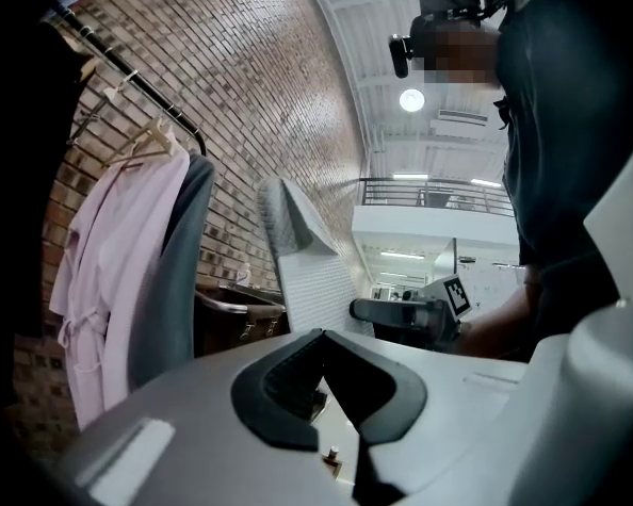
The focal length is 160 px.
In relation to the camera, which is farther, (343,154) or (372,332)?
(343,154)

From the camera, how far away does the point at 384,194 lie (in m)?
3.495

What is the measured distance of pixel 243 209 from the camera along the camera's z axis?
87.1 cm

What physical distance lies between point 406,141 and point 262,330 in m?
5.574

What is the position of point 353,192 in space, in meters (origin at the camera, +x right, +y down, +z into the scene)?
(0.778, -1.297, 3.241)

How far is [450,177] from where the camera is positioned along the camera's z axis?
3.932m

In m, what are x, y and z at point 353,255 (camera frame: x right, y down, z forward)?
(0.880, 0.051, 3.773)

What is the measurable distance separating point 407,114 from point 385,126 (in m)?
0.710

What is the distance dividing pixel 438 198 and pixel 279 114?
11.752 feet

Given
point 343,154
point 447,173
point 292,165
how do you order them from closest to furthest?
1. point 292,165
2. point 343,154
3. point 447,173

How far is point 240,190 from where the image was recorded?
2.714 ft

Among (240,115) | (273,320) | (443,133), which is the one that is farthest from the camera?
(443,133)

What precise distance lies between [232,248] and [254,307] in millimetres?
535

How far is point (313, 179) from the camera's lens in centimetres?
160.8

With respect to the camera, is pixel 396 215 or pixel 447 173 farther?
pixel 447 173

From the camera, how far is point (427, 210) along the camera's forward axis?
281.2 cm

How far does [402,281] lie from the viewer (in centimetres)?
510.2

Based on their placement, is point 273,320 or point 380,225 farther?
point 380,225

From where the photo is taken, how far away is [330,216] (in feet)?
7.136

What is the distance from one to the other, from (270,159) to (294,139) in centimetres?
41.7

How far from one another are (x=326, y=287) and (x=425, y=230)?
3.355 meters

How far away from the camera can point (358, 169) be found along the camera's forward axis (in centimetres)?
354.8

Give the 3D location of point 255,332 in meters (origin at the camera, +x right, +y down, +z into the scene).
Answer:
(-0.186, 0.241, 0.439)
